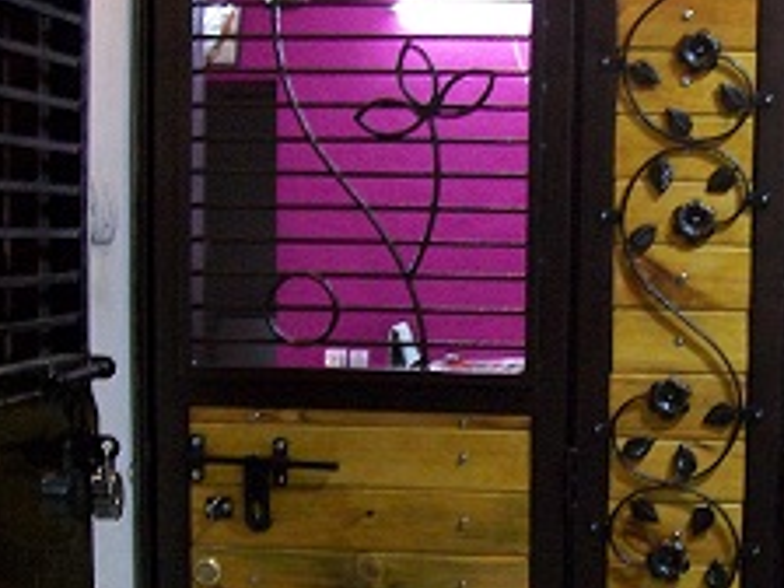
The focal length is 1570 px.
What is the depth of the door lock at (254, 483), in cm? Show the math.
Opposite edges: (188, 465), (338, 468)
True size ≈ 23.3 cm
Apparent size = √((338 − 188)² + (468 − 465)²) = 150 px
Distance = focal length × true size ÷ apparent size = 1570 × 23.3 ÷ 150 = 243.9 cm
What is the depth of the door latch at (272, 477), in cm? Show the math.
Opposite edges: (188, 464), (339, 468)
True size ≈ 23.4 cm
Apparent size = √((339 − 188)² + (468 − 464)²) = 151 px
Distance = focal length × true size ÷ apparent size = 1570 × 23.4 ÷ 151 = 243.3 cm
